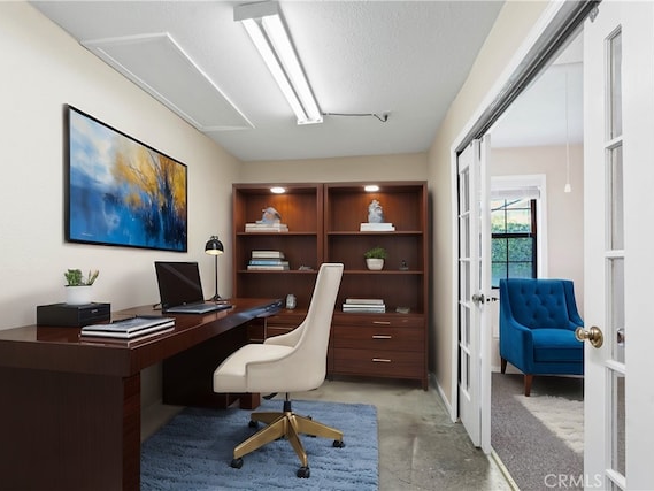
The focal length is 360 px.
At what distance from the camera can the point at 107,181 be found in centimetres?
218

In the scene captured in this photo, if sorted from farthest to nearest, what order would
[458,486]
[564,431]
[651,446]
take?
1. [564,431]
2. [458,486]
3. [651,446]

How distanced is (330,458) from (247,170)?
126 inches

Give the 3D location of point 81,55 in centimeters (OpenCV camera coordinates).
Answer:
(-137, -105, 201)

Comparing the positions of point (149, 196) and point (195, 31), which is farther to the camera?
point (149, 196)

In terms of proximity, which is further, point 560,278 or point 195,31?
point 560,278

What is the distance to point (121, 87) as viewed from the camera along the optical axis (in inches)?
91.3

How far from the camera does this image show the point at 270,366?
197cm

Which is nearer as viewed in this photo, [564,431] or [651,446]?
[651,446]

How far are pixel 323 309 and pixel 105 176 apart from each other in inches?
59.9

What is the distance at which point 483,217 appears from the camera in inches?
87.4

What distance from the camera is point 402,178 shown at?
3.98 m

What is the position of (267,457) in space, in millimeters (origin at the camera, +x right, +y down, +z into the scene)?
(-350, 1239, 2129)

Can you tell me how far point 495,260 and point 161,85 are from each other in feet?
12.3

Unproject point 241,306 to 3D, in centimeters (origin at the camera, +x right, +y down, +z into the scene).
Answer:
(-61, 44, 262)

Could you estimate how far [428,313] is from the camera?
3663mm

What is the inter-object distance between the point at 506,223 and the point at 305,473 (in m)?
3.46

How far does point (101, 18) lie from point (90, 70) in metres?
0.39

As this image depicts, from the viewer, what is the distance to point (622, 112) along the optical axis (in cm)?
96

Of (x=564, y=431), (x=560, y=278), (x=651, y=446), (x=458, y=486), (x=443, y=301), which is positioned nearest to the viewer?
(x=651, y=446)

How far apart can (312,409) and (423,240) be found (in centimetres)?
181

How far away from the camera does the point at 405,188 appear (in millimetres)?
3768

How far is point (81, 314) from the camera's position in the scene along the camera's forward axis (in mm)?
1724
